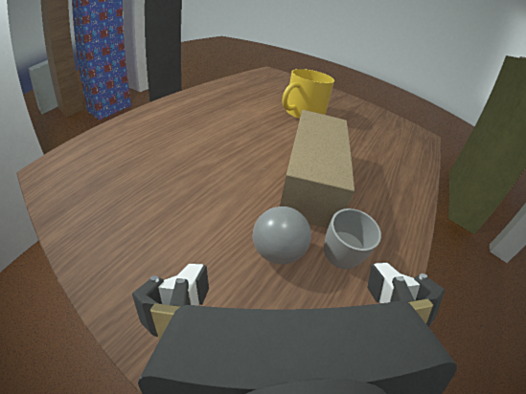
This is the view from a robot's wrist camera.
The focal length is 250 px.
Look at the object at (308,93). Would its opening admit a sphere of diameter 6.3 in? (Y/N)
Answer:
N
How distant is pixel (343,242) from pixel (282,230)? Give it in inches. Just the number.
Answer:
2.4
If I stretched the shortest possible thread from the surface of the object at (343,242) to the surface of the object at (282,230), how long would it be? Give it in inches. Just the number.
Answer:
0.8
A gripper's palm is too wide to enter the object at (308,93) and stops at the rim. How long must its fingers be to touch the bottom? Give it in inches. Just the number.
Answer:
3.2
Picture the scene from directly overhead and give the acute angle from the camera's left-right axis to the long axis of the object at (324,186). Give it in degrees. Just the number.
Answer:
77
